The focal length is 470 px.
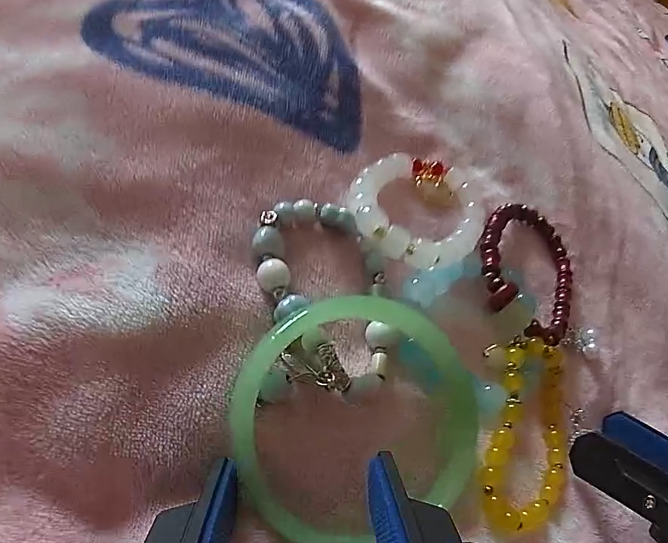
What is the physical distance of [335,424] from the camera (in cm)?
12.5

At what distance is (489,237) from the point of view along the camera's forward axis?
182 millimetres

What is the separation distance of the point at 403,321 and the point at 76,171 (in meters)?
0.113

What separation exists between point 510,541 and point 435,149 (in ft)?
0.528

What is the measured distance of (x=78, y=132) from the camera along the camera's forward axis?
0.436 feet

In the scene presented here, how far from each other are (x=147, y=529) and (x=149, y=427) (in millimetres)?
26

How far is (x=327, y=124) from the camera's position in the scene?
0.180m

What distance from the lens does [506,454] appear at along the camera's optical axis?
0.140m

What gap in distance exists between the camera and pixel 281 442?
0.117m

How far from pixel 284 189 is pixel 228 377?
69mm

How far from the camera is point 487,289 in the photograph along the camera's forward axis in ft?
0.563

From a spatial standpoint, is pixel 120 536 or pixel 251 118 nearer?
pixel 120 536

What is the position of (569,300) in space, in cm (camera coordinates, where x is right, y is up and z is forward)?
(10.5, -0.9, 18.9)

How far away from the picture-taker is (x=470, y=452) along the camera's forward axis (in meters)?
0.134

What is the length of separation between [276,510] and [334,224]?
93mm

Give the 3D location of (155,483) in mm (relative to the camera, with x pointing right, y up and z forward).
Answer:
(-44, -51, 99)

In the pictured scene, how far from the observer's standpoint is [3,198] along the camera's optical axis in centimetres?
11.5

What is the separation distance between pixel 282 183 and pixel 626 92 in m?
0.429

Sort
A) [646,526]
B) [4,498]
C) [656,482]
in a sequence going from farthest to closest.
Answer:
1. [646,526]
2. [656,482]
3. [4,498]

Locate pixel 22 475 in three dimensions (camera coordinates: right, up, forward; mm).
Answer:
(-75, -46, 85)

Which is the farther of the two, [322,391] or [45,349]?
[322,391]

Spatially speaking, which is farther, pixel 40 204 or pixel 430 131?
pixel 430 131

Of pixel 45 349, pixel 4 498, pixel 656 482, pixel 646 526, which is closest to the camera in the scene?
pixel 4 498
